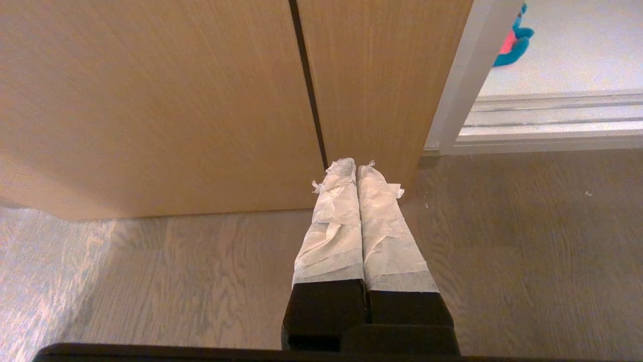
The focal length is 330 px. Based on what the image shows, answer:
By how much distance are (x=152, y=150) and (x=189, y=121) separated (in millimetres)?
107

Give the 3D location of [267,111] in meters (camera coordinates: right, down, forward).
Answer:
(-0.069, -0.095, 0.416)

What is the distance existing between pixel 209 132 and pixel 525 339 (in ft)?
2.178

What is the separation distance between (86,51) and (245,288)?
51.5 cm

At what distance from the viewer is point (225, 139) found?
1.544ft

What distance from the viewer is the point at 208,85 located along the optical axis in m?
0.370

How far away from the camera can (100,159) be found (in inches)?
20.23

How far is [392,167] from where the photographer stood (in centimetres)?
55.5

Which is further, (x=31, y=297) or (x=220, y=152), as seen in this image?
(x=31, y=297)

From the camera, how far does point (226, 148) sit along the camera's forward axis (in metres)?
0.491

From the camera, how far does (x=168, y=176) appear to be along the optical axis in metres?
0.572

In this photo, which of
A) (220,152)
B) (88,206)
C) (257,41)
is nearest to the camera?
(257,41)

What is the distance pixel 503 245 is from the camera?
2.222 feet

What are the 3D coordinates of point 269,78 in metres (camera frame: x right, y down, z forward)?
(-0.059, -0.120, 0.362)

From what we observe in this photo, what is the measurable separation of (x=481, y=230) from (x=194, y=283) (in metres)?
0.630

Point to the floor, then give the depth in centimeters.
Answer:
[502,241], 68.1 centimeters

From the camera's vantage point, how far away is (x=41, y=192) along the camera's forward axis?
2.056 ft

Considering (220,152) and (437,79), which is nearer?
(437,79)
